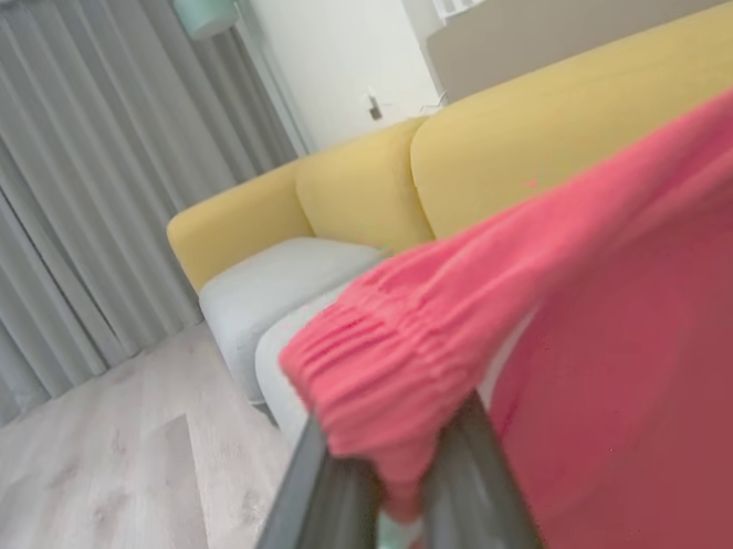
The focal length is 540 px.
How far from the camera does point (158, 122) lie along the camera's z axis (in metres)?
3.173

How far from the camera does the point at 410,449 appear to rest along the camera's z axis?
70 mm

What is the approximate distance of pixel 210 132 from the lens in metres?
3.283

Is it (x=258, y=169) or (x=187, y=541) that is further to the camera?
(x=258, y=169)

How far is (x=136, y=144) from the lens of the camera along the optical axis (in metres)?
3.142

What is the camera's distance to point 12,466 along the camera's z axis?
7.623ft

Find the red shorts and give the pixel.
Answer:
(681,331)

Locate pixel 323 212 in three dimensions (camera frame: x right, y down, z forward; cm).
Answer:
(-18.2, -26.5, 230.3)

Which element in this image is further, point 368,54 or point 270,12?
point 270,12

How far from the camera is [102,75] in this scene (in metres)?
3.049

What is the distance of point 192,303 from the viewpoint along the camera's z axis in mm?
3322

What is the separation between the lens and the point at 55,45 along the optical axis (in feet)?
9.701

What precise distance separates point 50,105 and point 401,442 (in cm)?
351.4

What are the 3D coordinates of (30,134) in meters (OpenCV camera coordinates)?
(-1.820, -0.763, 2.953)

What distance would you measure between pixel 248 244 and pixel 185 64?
1375 mm

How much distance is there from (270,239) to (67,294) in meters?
1.349

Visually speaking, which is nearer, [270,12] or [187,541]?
[187,541]

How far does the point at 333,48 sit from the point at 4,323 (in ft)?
7.579
